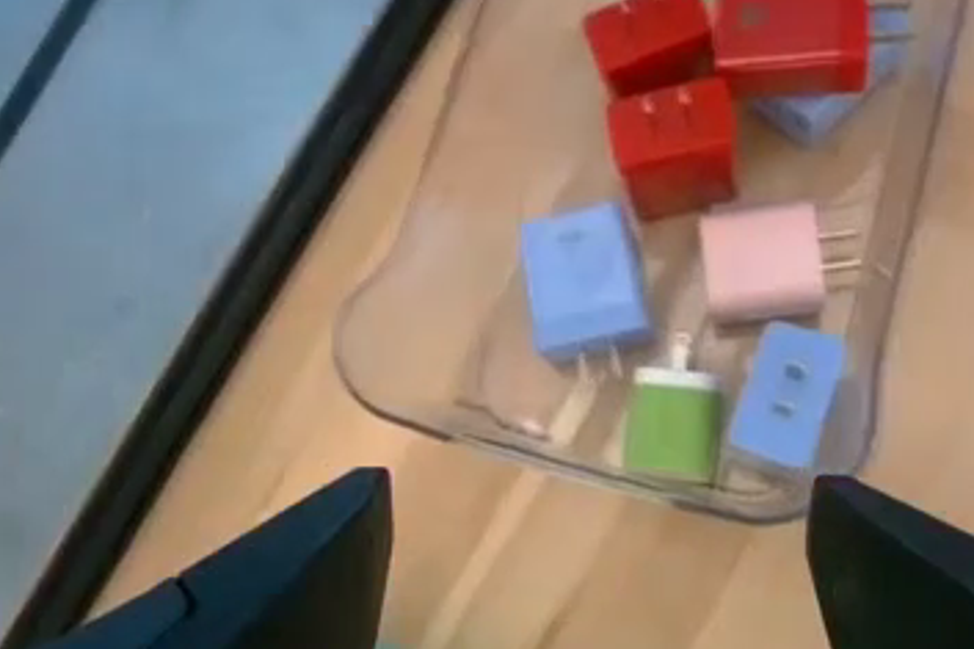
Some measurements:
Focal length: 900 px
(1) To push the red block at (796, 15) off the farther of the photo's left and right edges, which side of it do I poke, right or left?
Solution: right
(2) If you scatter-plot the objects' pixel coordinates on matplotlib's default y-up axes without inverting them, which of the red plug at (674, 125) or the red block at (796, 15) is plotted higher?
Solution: the red plug
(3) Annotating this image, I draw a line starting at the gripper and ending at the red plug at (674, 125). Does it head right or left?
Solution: right
